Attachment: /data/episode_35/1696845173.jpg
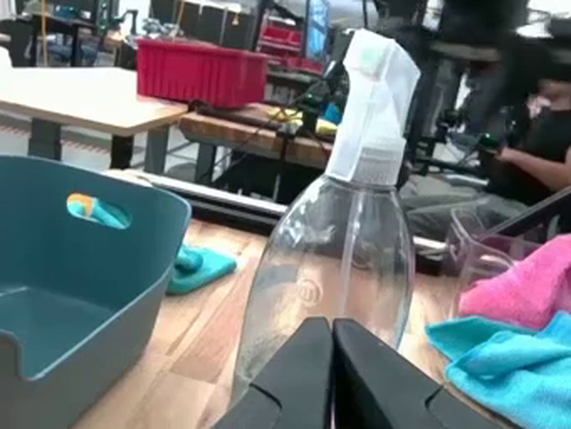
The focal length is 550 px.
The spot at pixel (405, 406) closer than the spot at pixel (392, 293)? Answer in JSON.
{"estimate": true}
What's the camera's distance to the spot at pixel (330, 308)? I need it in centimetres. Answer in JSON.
{"estimate_cm": 20.9}
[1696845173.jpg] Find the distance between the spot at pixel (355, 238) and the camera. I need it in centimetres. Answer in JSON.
{"estimate_cm": 21.1}
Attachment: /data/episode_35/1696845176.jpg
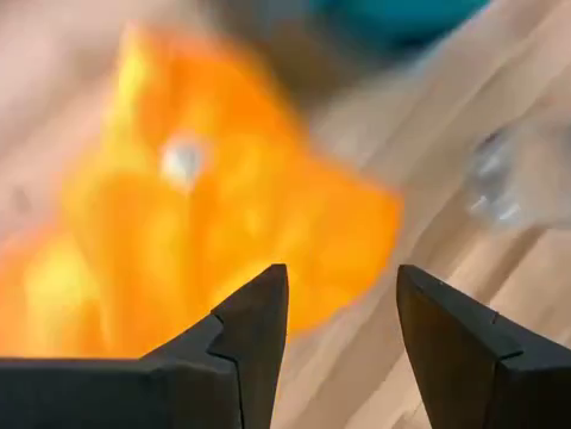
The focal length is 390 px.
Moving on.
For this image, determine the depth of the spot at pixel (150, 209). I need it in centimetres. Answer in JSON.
{"estimate_cm": 23.3}
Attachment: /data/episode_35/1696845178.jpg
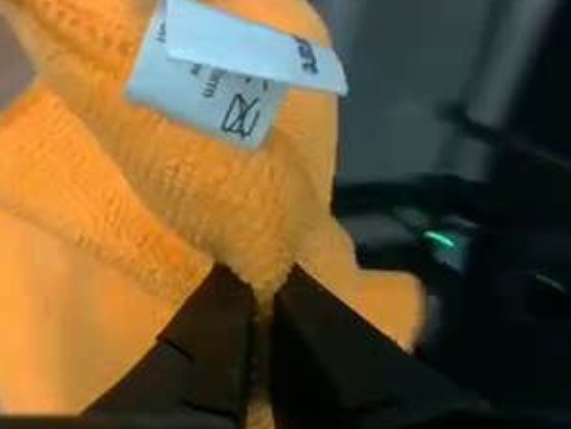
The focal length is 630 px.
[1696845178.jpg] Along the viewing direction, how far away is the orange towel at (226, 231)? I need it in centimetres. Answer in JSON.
{"estimate_cm": 10.0}
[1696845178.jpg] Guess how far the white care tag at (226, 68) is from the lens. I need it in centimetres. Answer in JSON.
{"estimate_cm": 9.0}
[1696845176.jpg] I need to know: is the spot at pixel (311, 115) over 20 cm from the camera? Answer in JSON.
{"estimate": true}
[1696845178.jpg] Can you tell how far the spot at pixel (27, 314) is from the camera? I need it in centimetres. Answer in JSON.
{"estimate_cm": 12.8}
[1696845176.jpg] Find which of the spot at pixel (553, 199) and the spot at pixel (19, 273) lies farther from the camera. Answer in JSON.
{"estimate": "spot at pixel (553, 199)"}
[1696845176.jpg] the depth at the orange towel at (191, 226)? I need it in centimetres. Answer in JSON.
{"estimate_cm": 23.9}
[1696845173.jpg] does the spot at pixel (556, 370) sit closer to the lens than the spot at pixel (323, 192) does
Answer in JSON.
{"estimate": false}
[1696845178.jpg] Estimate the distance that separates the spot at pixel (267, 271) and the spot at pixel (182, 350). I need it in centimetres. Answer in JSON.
{"estimate_cm": 2.9}
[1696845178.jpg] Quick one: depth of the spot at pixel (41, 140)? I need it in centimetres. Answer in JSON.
{"estimate_cm": 11.5}
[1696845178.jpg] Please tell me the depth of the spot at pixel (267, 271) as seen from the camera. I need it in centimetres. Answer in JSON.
{"estimate_cm": 9.8}
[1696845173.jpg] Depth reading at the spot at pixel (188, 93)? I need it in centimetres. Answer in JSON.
{"estimate_cm": 214.1}
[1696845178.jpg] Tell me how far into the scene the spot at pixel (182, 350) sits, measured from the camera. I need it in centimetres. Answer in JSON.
{"estimate_cm": 7.1}
